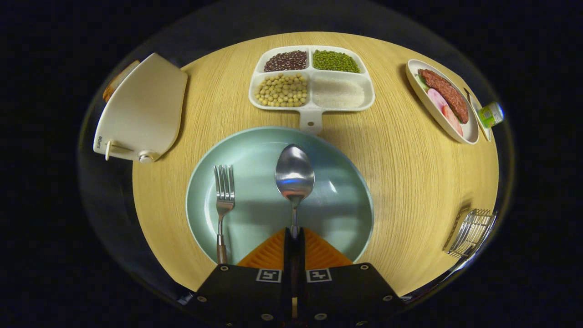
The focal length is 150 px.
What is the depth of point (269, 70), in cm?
18.1
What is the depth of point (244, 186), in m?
0.165
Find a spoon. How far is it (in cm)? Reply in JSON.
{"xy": [294, 171], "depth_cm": 14.8}
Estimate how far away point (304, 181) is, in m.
0.147
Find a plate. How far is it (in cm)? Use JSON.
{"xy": [334, 211], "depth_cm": 15.1}
